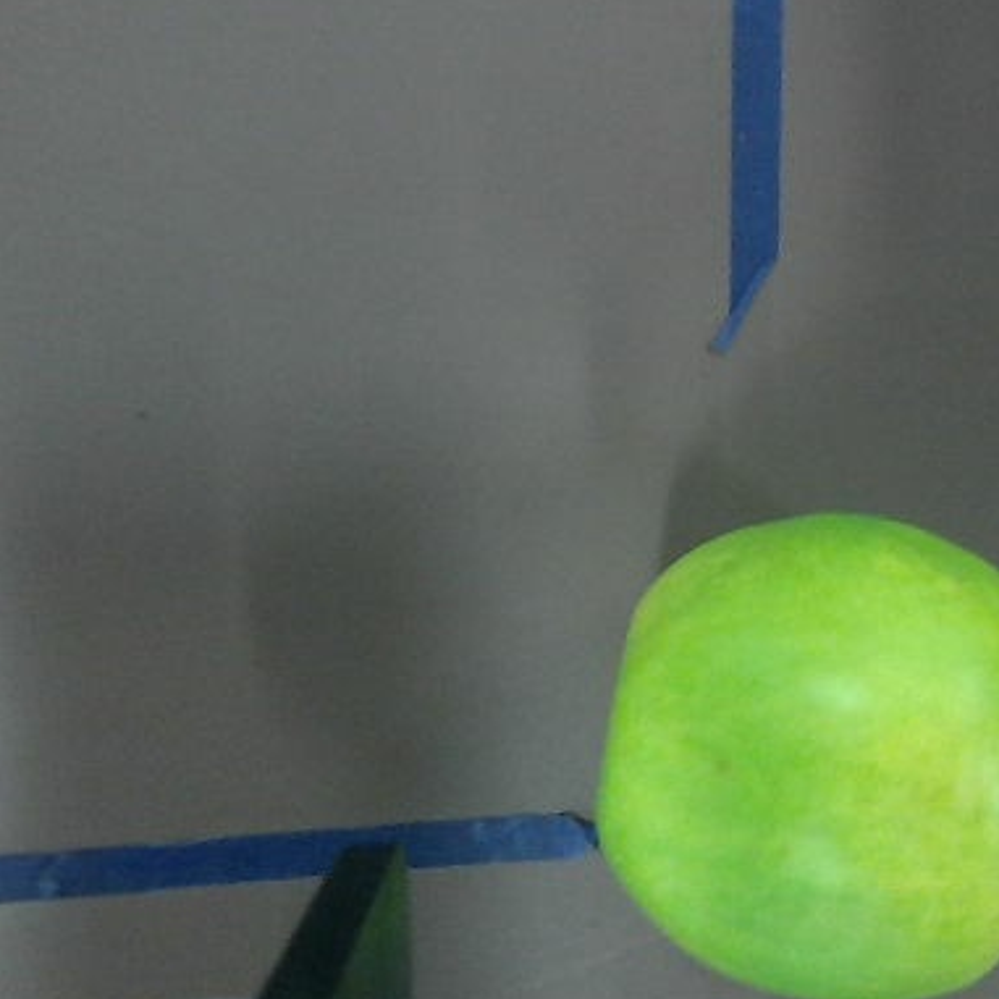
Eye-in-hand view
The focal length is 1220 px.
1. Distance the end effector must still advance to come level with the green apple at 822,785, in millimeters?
Around 23 millimeters
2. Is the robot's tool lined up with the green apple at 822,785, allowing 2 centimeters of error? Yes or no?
Yes
